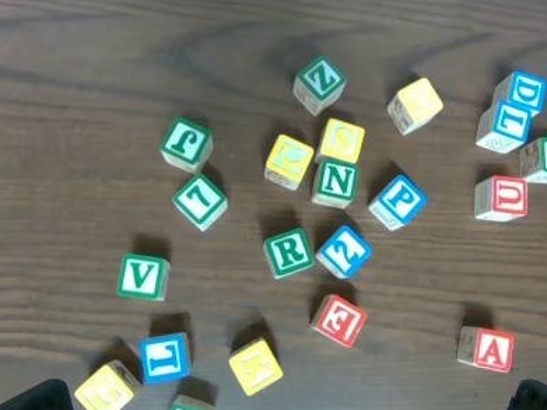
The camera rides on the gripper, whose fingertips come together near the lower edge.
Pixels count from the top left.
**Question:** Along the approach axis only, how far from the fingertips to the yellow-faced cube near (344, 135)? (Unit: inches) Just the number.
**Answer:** 11.4

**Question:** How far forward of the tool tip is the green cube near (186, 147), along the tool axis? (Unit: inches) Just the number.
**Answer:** 10.7

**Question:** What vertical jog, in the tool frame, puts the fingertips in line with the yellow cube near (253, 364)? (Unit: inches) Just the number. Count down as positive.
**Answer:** 5.9

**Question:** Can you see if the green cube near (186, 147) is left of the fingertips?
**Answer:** Yes

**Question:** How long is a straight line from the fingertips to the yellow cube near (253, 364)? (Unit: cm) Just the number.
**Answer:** 24.2

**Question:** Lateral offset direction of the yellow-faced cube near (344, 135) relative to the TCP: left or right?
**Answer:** right

